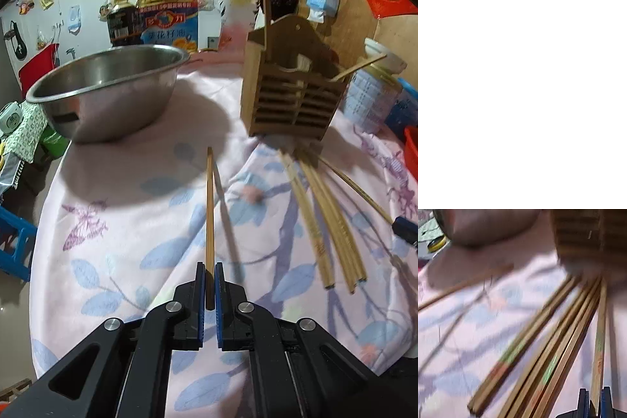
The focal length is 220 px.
Q1. distance camera the point at column 497, row 391
Use centimeters. No need to be exact.
A1. 19 centimeters

Q2. Tell me which of the point at column 422, row 240 and the point at column 520, row 385 sits nearer to the lens.
A2. the point at column 520, row 385

Q3. As seen in the photo, which lies farther from the camera: the point at column 524, row 220 or the point at column 537, row 251?
A3. the point at column 524, row 220

Q4. How far is the point at column 501, row 248 from me, looking through this camera, in centimeters? No need to be exact.
A4. 40 centimeters

Q5. Tell me how far into the scene the point at column 505, row 260 sits, measured from the camera. Use centimeters. No need to be exact.
A5. 36 centimeters

Q6. I'm wondering how far the point at column 497, row 391 is from the point at column 524, row 220. Use centimeters. No need to be exact.
A6. 34 centimeters

Q7. Can you measure the point at column 422, row 240 to the point at column 501, row 248, in centimeters? No need to be exact.
A7. 173 centimeters

